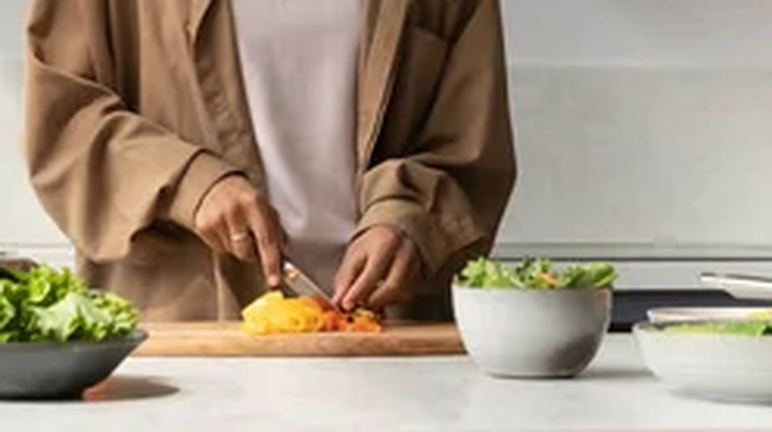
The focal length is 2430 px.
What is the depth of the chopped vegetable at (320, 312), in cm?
230.3
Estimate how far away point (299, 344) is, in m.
2.270
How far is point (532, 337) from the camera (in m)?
2.012
